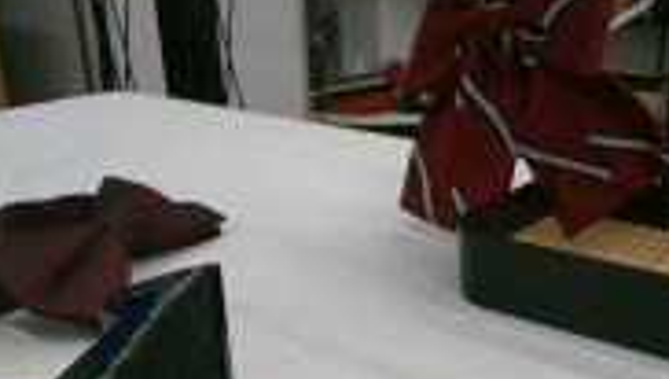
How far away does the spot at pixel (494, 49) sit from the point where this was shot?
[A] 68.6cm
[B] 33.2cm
B
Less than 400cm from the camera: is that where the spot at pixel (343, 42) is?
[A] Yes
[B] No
A
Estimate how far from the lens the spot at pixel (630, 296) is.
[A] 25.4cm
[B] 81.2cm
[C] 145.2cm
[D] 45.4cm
A
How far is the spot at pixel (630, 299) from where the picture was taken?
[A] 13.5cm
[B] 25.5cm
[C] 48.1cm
B
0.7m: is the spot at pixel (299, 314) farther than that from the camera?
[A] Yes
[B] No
B
